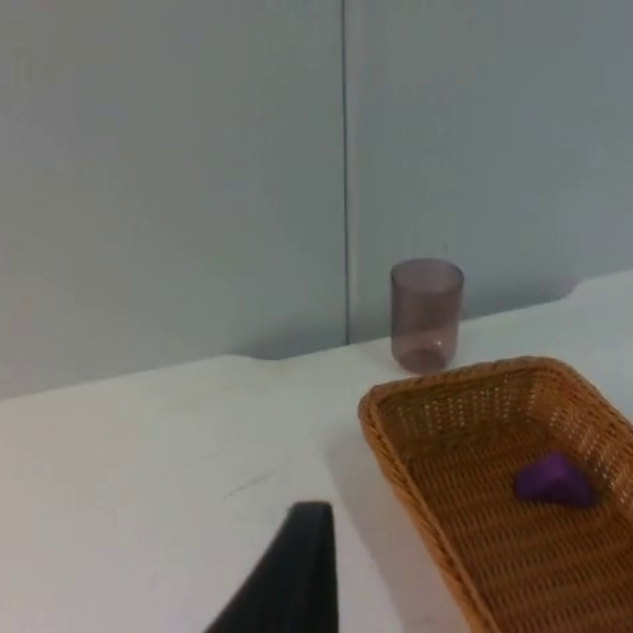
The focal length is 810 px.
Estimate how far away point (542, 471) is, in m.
0.63
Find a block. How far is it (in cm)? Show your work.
Position in the image: (554, 482)
Opposite edges: (517, 473), (591, 482)
Apparent size = √((591 − 517)² + (482 − 473)²) = 75 px
True size ≈ 5.7 cm
Distance = focal length × true size / apparent size = 810 × 5.7 / 75 = 61.6 cm
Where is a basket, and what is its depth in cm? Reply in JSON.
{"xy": [385, 442], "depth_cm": 61.0}
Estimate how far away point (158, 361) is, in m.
0.82
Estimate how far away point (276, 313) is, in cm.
84.4
